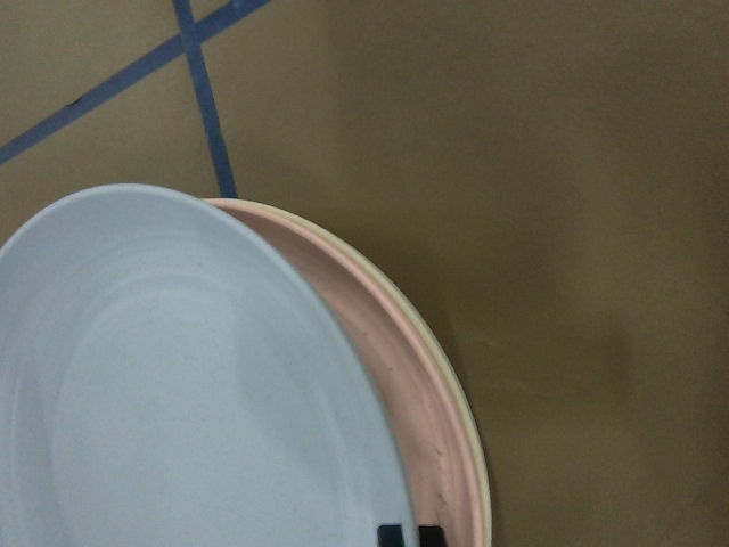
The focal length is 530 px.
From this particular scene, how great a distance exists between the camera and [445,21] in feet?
0.62

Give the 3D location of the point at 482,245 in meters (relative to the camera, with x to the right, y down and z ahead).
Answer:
(0.043, -0.010, 0.193)

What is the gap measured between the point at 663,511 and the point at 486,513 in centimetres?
5.8

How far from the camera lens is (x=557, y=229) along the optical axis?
0.590 ft

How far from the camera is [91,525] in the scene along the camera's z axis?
0.732ft

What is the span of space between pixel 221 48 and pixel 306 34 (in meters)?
0.05

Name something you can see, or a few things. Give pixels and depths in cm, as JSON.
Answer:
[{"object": "blue plate", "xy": [172, 400], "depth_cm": 20.4}, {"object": "cream plate", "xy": [472, 456], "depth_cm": 18.3}, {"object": "pink plate", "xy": [399, 353], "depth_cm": 19.1}]

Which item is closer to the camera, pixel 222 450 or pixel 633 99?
pixel 633 99

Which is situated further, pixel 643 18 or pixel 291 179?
pixel 291 179

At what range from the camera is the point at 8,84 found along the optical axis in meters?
0.32

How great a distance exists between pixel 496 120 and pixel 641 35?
5.0cm

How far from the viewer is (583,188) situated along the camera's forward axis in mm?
175

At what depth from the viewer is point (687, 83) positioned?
158mm

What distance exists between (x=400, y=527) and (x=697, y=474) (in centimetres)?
10.0

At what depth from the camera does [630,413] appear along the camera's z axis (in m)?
0.18

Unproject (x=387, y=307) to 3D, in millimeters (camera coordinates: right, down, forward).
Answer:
(8, 13, 188)

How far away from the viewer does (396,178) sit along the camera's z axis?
0.675ft

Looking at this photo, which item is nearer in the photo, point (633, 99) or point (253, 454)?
point (633, 99)
